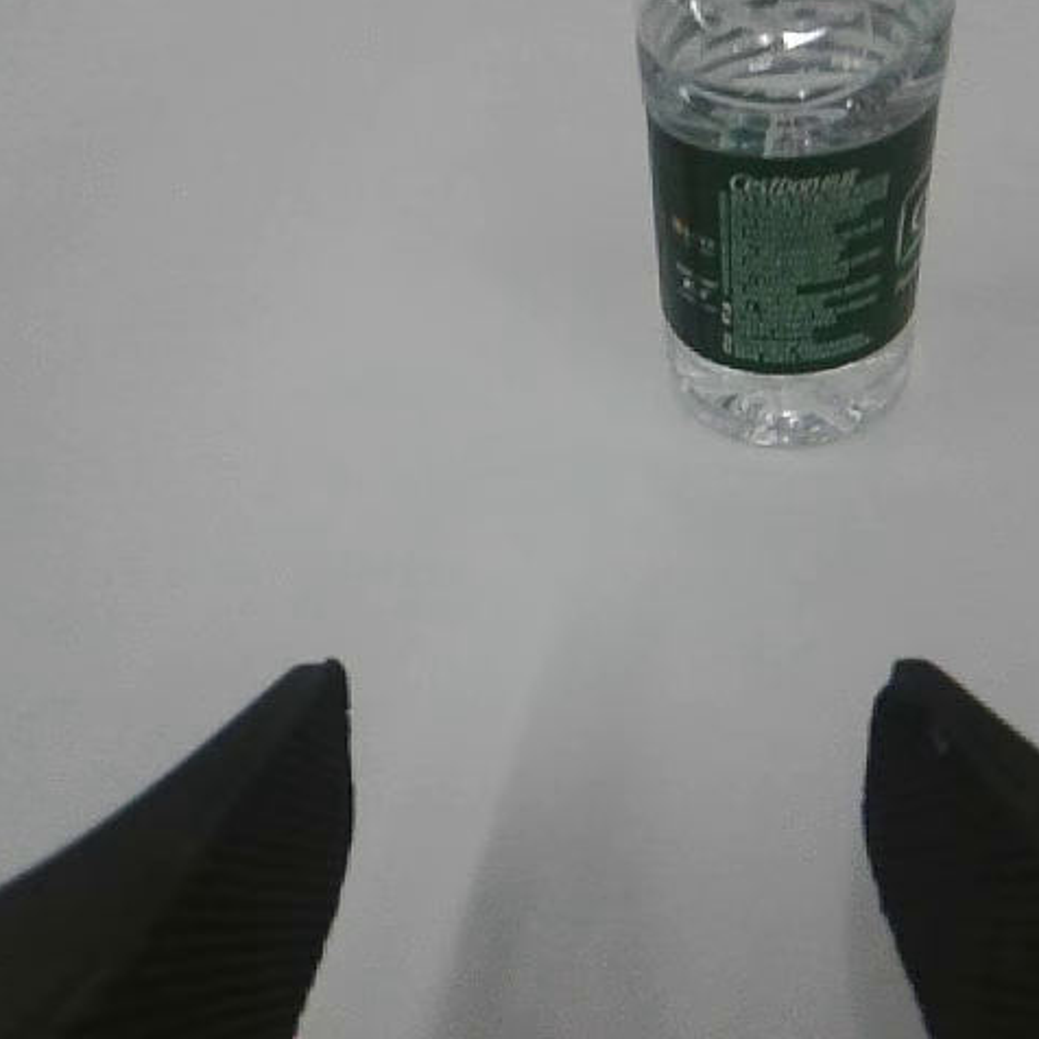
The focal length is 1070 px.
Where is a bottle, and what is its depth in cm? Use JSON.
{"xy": [789, 99], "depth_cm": 19.0}
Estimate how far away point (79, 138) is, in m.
0.397
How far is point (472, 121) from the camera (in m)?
0.375
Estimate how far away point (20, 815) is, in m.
0.207
